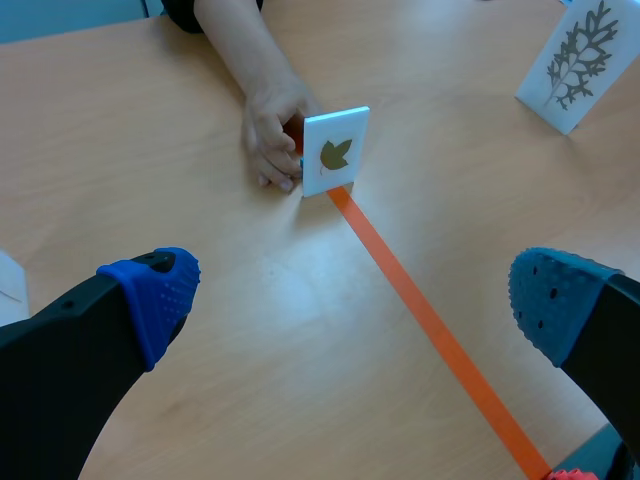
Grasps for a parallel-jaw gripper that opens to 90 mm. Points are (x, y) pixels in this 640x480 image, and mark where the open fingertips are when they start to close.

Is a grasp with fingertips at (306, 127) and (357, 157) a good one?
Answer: Yes

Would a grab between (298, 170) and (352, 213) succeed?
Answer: No

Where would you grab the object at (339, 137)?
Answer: [[291, 154], [373, 129]]

